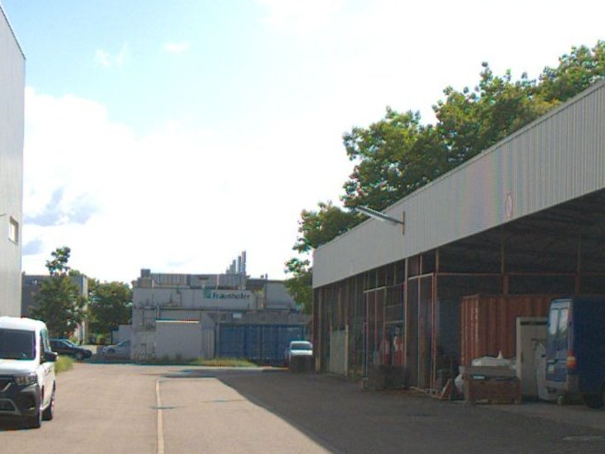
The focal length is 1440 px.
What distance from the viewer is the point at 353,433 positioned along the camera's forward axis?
2374 cm

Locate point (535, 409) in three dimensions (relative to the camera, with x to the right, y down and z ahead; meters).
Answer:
(4.87, 3.67, 30.61)

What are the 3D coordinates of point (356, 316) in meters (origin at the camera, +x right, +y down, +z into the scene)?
(2.15, 3.42, 57.88)

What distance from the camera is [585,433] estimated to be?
23.2 m

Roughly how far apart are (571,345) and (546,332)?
15.7ft

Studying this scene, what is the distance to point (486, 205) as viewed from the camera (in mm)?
33719

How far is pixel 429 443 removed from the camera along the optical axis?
21.3 metres

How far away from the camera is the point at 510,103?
7473cm

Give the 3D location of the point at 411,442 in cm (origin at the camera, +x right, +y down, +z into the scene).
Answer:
(160, 305, 2138)

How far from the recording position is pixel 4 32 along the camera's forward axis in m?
60.4

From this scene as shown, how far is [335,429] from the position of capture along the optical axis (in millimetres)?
24597

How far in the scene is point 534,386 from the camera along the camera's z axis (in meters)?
35.2

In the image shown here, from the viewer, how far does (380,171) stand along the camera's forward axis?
78.2 meters
